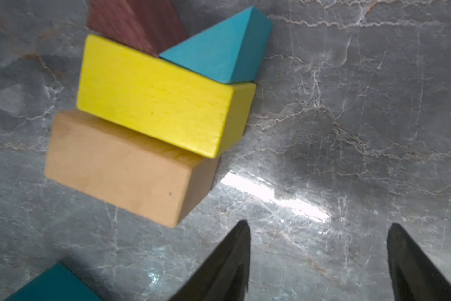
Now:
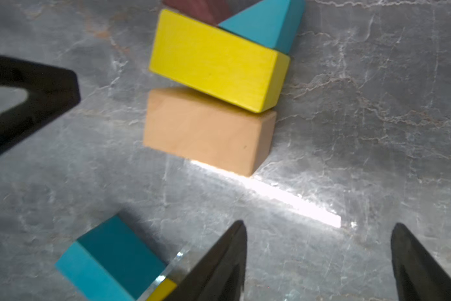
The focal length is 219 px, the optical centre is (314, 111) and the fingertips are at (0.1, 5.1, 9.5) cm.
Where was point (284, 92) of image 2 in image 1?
[251, 123]
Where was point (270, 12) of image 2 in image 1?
[222, 41]
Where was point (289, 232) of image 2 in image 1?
[260, 276]
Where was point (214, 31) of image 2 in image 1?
[154, 63]
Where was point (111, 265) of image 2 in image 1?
out of view
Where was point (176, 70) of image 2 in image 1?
[110, 109]
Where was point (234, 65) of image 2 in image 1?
[181, 103]
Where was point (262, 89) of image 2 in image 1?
[217, 131]
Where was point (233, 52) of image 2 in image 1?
[178, 88]
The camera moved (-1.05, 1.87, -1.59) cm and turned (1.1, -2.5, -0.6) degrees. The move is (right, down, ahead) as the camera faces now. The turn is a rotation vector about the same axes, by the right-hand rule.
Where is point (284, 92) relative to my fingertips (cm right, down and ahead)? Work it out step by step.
Match in image 1: (251, 123)
Lens distortion: small
Without the rotation = (251, 123) rotated by (-1.1, 2.5, 0.6) degrees = (261, 126)
Disparity in y = 126 - 92 = 34 px
Pixels from centre = 126 - 111 = 15 px
Depth = (focal length * move down - pixels from centre * move ahead) / disparity = (219 * 1.87 - 15 * (-1.59)) / 34 = (409.53 - (-23.85)) / 34 = 433.38 / 34 = 12.7 cm
Right of the camera = (x - centre x) * depth / focal length = (284 - 314) * 12.7 / 219 = -1.7 cm
Down from the camera = (y - centre y) * depth / focal length = (92 - 111) * 12.7 / 219 = -1.1 cm
Offset = (right, down, depth) - fingertips = (-1.7, -1.1, 12.7) - (0.1, 5.1, 9.5) = (-1.8, -6.2, 3.2) cm
Between the fingers? no
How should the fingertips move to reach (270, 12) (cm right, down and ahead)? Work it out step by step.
Match in image 1: (222, 41)
Lens distortion: small
Without the rotation = (222, 41) rotated by (-1.1, 2.5, 0.6) degrees = (234, 46)
Disparity in x = 234 - 270 = -36 px
Pixels from centre = 234 - 314 = -80 px
Depth = (focal length * move right - pixels from centre * move ahead) / disparity = (219 * (-1.05) - (-80) * (-1.59)) / (-36) = (-229.95 - 127.2) / (-36) = -357.15 / (-36) = 9.9 cm
Right of the camera ~ -2.0 cm
Down from the camera ~ -4.2 cm
Offset = (right, down, depth) - fingertips = (-2.0, -4.2, 9.9) - (0.1, 5.1, 9.5) = (-2.1, -9.3, 0.4) cm
Between the fingers? no
